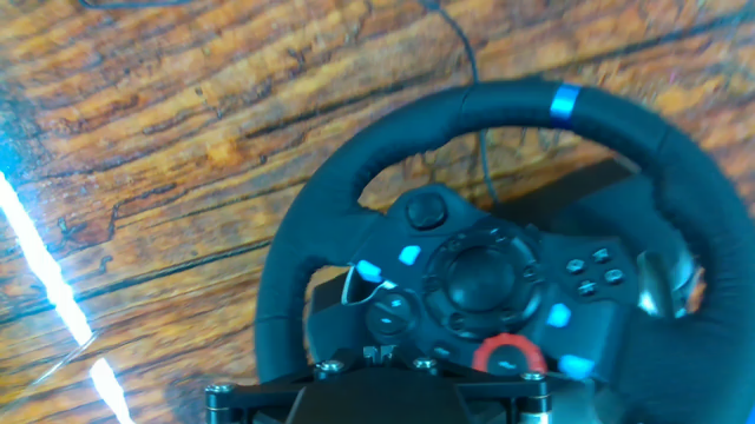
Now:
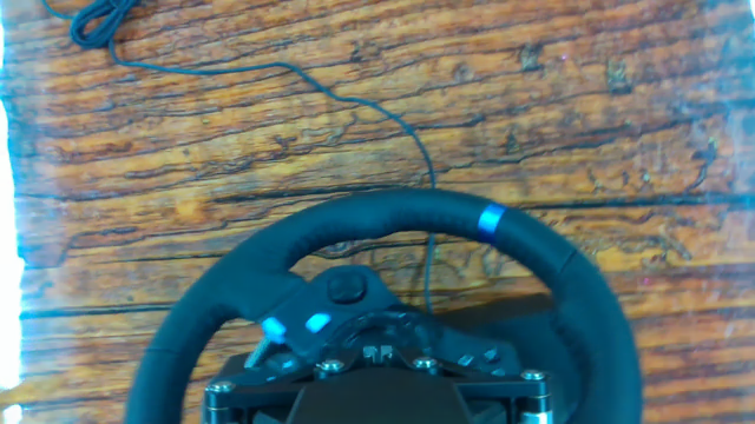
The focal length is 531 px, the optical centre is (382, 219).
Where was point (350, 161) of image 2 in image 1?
[377, 59]
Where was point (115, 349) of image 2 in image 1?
[195, 302]
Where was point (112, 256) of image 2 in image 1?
[161, 217]
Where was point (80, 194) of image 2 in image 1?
[105, 163]
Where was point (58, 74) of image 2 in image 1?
[26, 36]
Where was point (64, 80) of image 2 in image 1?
[36, 42]
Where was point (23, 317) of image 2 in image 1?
[95, 294]
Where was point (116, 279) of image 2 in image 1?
[173, 238]
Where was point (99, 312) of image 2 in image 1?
[168, 273]
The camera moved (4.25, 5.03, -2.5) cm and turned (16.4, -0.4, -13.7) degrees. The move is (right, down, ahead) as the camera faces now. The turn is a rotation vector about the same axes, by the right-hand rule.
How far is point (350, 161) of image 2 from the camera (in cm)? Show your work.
Same point in image 1: (377, 59)
Lens distortion: small
With the camera's turn undone = (377, 59) rotated by (-16.4, 0.4, 13.7) degrees = (400, 218)
Parallax in y = 218 - 161 = 57 px
Pixels from centre = 218 - 219 = -1 px
Depth = (focal length · move down - pixels from centre · move ahead) / parallax = (531 · 5.03 - (-1) · (-2.5)) / 57 = (2670.93 - 2.5) / 57 = 2668.43 / 57 = 46.8 cm
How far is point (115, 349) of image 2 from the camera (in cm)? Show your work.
Same point in image 1: (195, 302)
Lens distortion: small
With the camera's turn undone = (195, 302) rotated by (-16.4, 0.4, 13.7) degrees = (150, 415)
Parallax in y = 415 - 349 = 66 px
Pixels from centre = 415 - 219 = 196 px
Depth = (focal length · move down - pixels from centre · move ahead) / parallax = (531 · 5.03 - 196 · (-2.5)) / 66 = (2670.93 - (-490)) / 66 = 3160.93 / 66 = 47.9 cm
